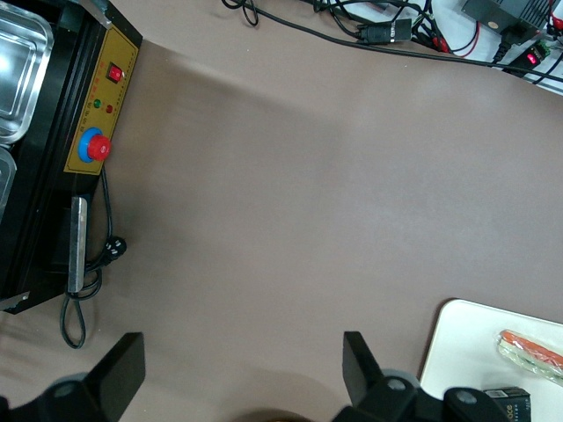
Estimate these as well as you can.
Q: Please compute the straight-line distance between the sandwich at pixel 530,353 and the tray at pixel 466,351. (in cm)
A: About 9.6 cm apart.
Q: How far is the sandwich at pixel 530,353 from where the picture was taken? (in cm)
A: About 57.4 cm from the camera.
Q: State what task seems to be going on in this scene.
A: A robot seems to be handling packaged food items on a table.
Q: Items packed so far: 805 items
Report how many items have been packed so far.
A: So far, 805 items have been packed.
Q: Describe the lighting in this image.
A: Soft indoor light with faint shadows
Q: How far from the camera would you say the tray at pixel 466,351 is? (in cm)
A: That's 60.3 cm.
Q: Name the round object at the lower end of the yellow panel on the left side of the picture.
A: A red push button with a blue base
